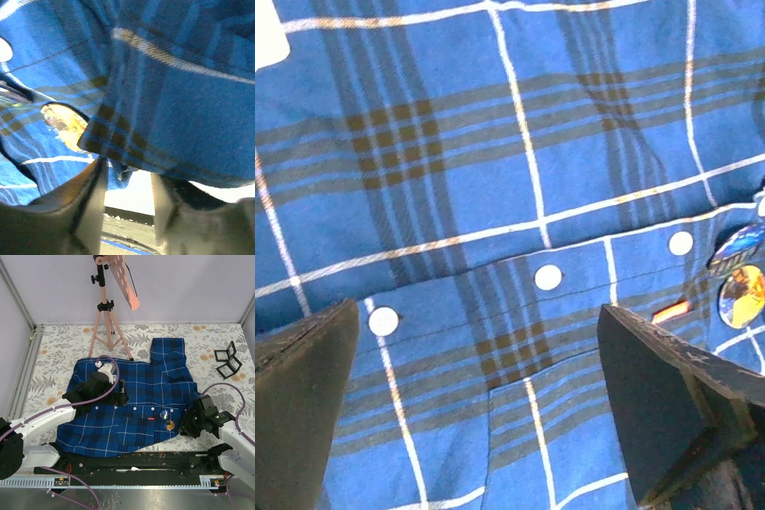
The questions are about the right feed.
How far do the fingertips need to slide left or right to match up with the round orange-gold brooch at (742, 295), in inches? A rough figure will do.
For the round orange-gold brooch at (742, 295): 7 in to the right.

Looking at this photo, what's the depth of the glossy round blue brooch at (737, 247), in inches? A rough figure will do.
I'd say 11 in.

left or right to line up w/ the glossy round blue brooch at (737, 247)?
It's right for the glossy round blue brooch at (737, 247).

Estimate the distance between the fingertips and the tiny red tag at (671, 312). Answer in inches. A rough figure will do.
Looks like 6 in.

